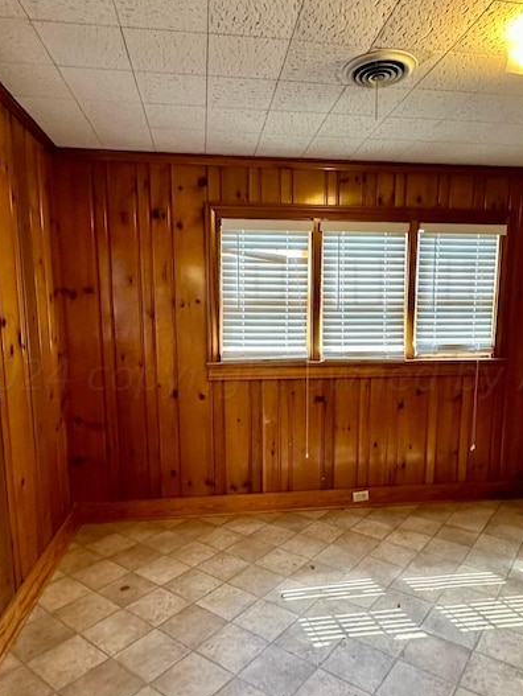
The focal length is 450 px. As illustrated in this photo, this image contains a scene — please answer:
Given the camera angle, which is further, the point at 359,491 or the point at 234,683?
the point at 359,491

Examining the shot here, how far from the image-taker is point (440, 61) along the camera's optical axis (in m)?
1.90

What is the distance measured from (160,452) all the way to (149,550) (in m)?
0.65

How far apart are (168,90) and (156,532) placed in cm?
248

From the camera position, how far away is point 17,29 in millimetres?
1705

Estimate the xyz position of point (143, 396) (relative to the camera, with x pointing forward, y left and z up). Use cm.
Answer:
(305, 80, -35)

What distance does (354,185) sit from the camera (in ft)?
10.3

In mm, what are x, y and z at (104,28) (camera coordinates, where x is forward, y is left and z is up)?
(1691, 552, 1116)

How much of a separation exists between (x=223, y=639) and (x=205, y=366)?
5.46ft

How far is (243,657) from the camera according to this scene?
1.77 metres

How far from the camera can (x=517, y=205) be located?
3267mm

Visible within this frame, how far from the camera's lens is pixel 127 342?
3015 mm

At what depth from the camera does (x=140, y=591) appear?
2.22 metres

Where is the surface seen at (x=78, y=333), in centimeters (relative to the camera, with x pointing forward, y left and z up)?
(298, 119, 8)

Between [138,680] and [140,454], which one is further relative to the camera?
[140,454]

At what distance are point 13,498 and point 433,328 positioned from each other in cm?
280

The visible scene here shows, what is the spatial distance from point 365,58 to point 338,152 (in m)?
1.08

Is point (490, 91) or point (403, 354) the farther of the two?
point (403, 354)

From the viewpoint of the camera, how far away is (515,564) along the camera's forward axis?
2452mm

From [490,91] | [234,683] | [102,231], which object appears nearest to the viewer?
[234,683]

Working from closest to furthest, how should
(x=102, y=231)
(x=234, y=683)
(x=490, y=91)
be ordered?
(x=234, y=683) < (x=490, y=91) < (x=102, y=231)

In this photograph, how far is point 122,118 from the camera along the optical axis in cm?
246

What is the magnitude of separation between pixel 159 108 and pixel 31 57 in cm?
61
